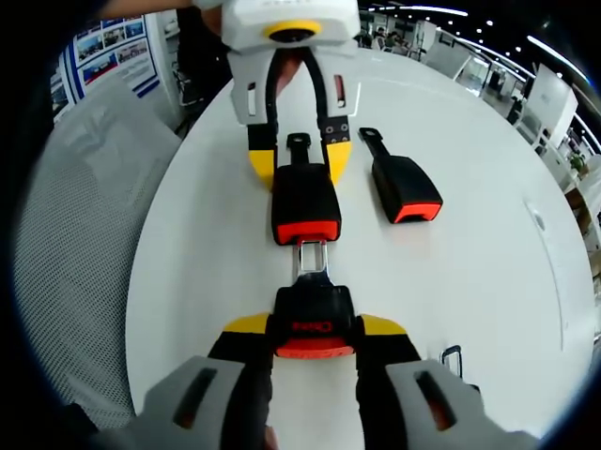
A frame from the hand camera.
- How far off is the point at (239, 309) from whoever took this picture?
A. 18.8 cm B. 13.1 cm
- B
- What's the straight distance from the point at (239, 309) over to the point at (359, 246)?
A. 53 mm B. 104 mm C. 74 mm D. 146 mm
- B
